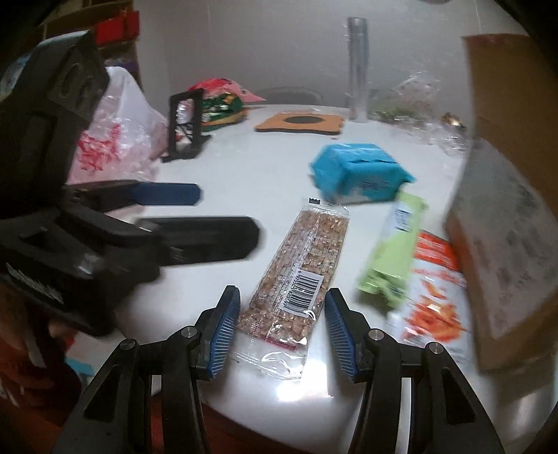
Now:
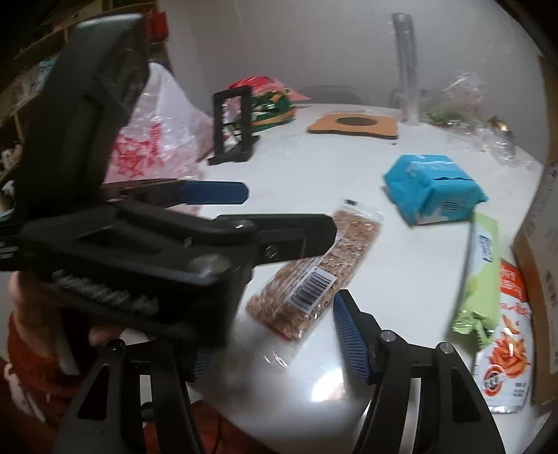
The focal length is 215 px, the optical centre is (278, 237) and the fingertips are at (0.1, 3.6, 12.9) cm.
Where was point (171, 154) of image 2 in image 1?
[127, 152]
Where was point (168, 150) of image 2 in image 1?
[125, 149]
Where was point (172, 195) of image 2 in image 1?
[126, 196]
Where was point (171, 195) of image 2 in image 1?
[124, 196]
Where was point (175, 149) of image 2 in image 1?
[131, 148]
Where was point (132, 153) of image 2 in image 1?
[93, 151]
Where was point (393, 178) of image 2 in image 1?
[318, 165]
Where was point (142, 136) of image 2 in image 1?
[103, 136]
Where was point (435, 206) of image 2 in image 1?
[352, 186]
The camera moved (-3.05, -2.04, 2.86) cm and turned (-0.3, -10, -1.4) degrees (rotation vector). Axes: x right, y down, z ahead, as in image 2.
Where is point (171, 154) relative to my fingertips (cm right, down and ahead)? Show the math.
In image 1: (127, 152)
Lens distortion: too large to triangulate
Estimated depth ≈ 23.3 cm
Right of the camera ≈ -13.4 cm
Down from the camera ≈ -10.5 cm
Offset = (right, down, depth) − fingertips = (-13.4, -10.5, 23.3) − (0.1, 3.6, 12.9) = (-13.5, -14.1, 10.4) cm
Is that point where the fingertips would close? no
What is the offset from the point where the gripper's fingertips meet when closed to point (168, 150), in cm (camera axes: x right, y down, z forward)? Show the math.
In image 1: (125, 149)
Lens distortion: too large to triangulate
Estimated depth ≈ 23.1 cm
Right of the camera ≈ -13.9 cm
Down from the camera ≈ -11.1 cm
Offset = (right, down, depth) − fingertips = (-13.9, -11.1, 23.1) − (0.1, 3.6, 12.9) = (-14.0, -14.7, 10.2) cm
Is that point where the fingertips would close? no
